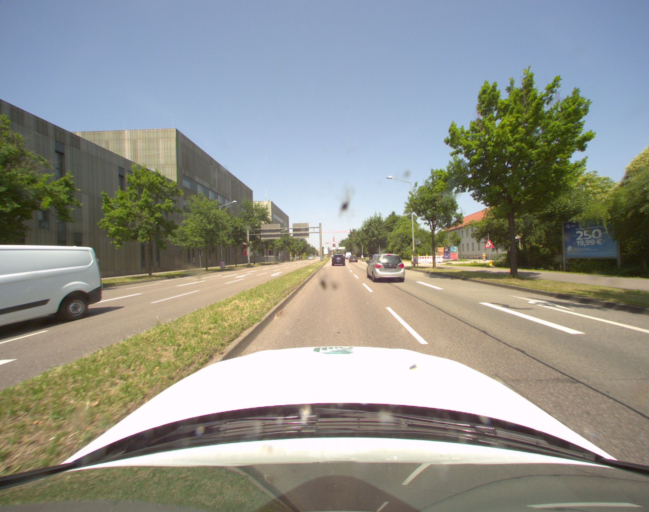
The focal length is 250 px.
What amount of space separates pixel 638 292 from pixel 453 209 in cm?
1393

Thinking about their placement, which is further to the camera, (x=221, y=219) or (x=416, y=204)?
(x=221, y=219)

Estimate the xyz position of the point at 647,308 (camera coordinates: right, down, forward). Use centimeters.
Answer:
(781, 125, 577)

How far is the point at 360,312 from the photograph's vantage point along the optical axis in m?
6.43

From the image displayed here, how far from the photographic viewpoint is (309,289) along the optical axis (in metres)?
11.1

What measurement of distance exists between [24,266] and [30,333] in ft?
4.87

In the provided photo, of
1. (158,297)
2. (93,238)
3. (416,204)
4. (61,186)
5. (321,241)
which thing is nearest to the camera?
(158,297)

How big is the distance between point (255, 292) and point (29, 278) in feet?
17.1

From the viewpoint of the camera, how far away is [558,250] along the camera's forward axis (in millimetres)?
20198

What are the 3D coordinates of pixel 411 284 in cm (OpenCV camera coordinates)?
(434, 142, 1215)

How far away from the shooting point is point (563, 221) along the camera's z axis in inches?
697

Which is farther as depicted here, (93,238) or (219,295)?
(93,238)

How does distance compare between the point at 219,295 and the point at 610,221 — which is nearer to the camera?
the point at 219,295

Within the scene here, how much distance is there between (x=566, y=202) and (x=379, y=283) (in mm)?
15794

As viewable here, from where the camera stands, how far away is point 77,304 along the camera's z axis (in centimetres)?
682

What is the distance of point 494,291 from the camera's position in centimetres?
942

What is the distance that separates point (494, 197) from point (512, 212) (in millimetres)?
1405

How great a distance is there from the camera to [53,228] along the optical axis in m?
21.5

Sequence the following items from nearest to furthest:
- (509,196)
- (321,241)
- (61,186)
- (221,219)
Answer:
1. (509,196)
2. (61,186)
3. (221,219)
4. (321,241)

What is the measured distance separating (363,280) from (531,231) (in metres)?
16.8

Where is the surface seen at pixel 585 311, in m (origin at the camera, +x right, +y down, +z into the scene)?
(6.56, 1.38, 6.03)

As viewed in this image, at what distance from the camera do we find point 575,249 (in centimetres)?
1717

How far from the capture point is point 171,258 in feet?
120
